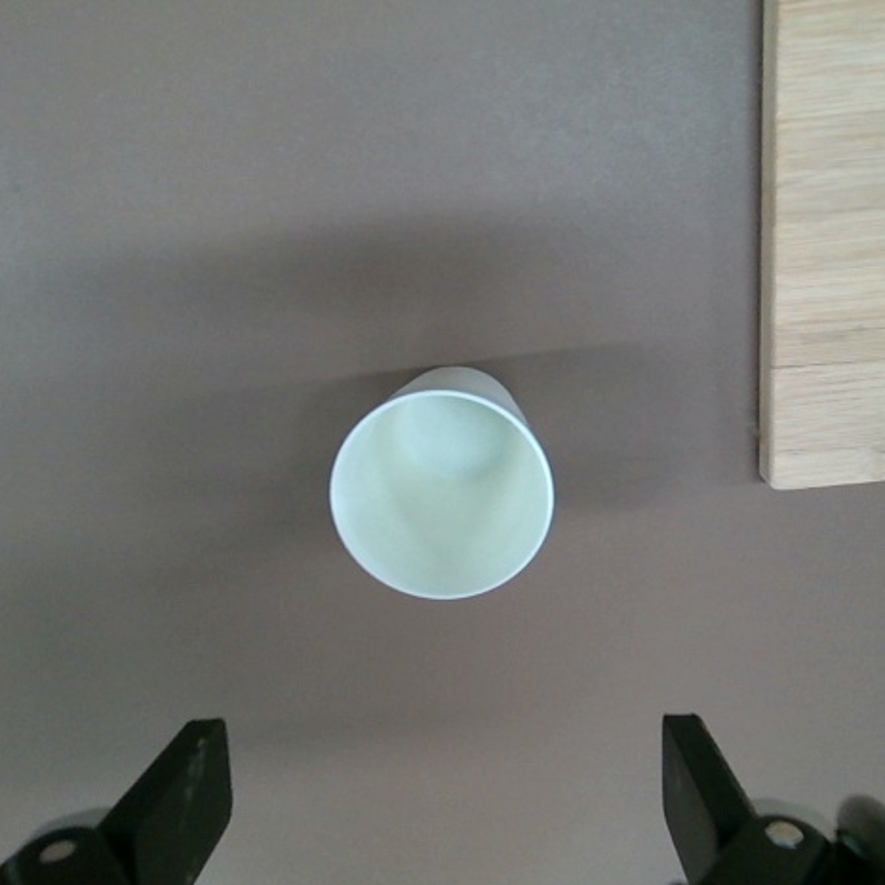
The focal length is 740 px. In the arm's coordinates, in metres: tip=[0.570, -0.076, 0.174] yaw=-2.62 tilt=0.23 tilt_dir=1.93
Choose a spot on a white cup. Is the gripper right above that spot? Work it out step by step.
White cup: at (440, 493)
Where the gripper would land: (478, 470)
Error right in the picture ≈ -0.015 m
Error up in the picture ≈ -0.009 m
Picture right, in the arm's axes = (cos(yaw), sin(yaw)) = (cos(-2.62), sin(-2.62)) = (-0.867, -0.498)
Picture up, in the arm's axes = (-sin(yaw), cos(yaw)) = (0.498, -0.867)
Move = error right × picture right + error up × picture up = -0.015 × (-0.867, -0.498) + (-0.009) × (0.498, -0.867) = (0.009, 0.015) m
New position = tip + move = (0.570, -0.076) + (0.009, 0.015) = (0.579, -0.061) m
Distance to move = √(0.009² + 0.015²) = 0.017 m
Lined up (within 0.02 m)? 0.017 < 0.02, so yes
